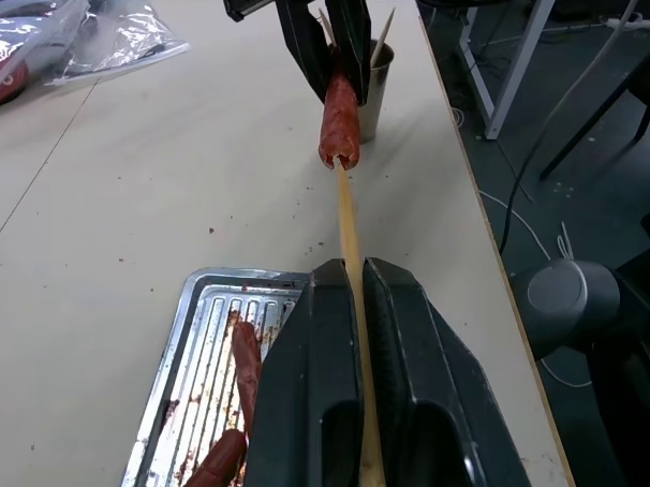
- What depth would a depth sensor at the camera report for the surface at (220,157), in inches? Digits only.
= 16.0
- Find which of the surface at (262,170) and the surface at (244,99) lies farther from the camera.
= surface at (244,99)
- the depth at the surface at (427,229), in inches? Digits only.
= 13.5
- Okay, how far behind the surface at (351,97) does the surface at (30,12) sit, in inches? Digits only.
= 10.1
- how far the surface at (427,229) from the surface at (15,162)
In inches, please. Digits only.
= 15.6
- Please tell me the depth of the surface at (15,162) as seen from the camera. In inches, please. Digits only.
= 16.1
